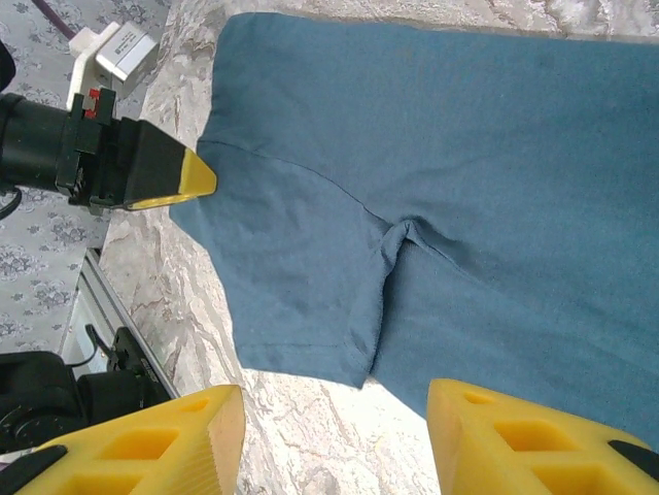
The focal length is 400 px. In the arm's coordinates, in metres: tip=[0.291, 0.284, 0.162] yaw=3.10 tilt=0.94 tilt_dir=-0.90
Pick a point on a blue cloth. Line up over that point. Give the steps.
Blue cloth: at (434, 208)
Where the gripper would land: (528, 363)
Error right in the image ≈ -0.043 m
Error up in the image ≈ 0.088 m
Image right, in the arm's axes = (cos(yaw), sin(yaw)) = (cos(3.10), sin(3.10)) = (-0.999, 0.042)
Image up, in the arm's axes = (-sin(yaw), cos(yaw)) = (-0.042, -0.999)
Move = error right × image right + error up × image up = -0.043 × (-0.999, 0.042) + 0.088 × (-0.042, -0.999) = (0.039, -0.090) m
Target = tip + move = (0.291, 0.284) + (0.039, -0.090) = (0.330, 0.194) m
Distance to move = √(0.039² + (-0.090)²) = 0.098 m
Lined up already (within 0.02 m)? 0.098 ≥ 0.02, so no
